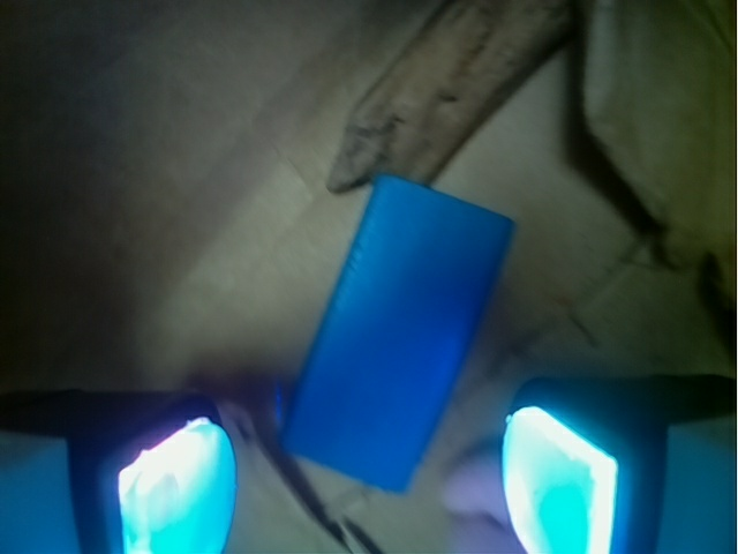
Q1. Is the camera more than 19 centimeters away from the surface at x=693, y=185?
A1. no

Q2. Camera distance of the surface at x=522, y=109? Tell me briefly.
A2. From the viewpoint of this photo, the surface at x=522, y=109 is 8.6 centimeters away.

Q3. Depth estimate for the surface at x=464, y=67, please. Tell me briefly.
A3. The surface at x=464, y=67 sits 7.0 centimeters from the camera.

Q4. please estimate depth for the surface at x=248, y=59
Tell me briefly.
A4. The camera is separated from the surface at x=248, y=59 by 7.6 centimeters.

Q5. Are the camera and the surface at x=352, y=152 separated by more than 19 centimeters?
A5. no

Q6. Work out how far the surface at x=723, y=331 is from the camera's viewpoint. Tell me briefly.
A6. The camera is separated from the surface at x=723, y=331 by 8.5 centimeters.

